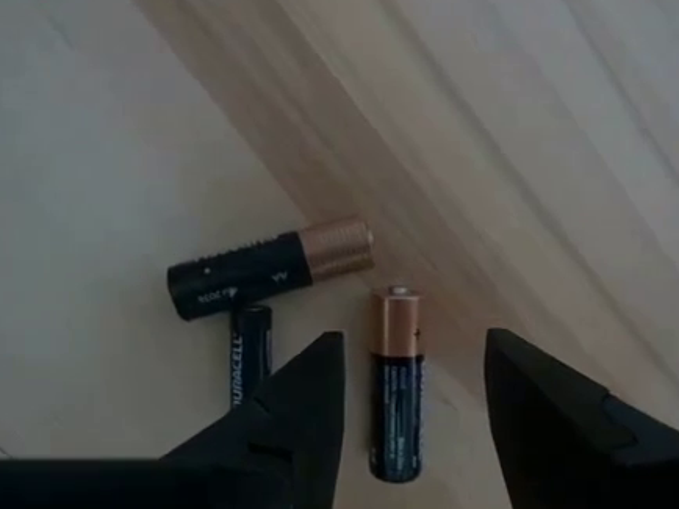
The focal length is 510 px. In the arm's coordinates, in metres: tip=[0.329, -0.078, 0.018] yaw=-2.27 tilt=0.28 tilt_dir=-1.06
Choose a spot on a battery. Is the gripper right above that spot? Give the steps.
Battery: pixel (395, 381)
Where the gripper would land: (390, 332)
Offset right in the image ≈ 0.001 m
Offset up in the image ≈ -0.012 m
Image right, in the arm's axes = (cos(yaw), sin(yaw)) = (cos(-2.27), sin(-2.27)) = (-0.644, -0.765)
Image up, in the arm's axes = (-sin(yaw), cos(yaw)) = (0.765, -0.644)
Move = offset right · image right + offset up · image up = 0.001 · (-0.644, -0.765) + (-0.012) · (0.765, -0.644) = (-0.010, 0.007) m
Target = tip + move = (0.329, -0.078) + (-0.010, 0.007) = (0.319, -0.071) m
Distance to move = √((-0.010)² + 0.007²) = 0.012 m
Lined up (within 0.02 m)? 0.012 < 0.02, so yes
